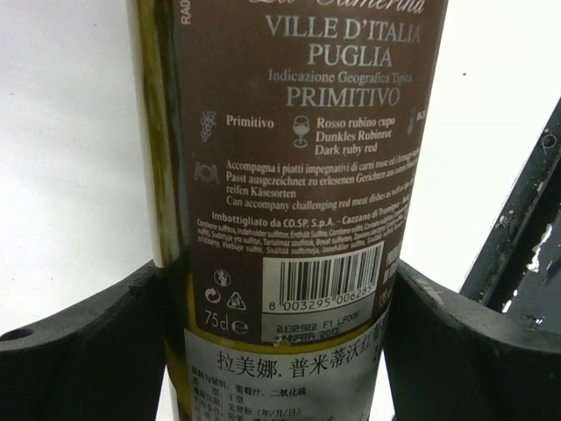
how far left-right is the wine bottle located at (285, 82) relative to the hand Answer: 2 mm right
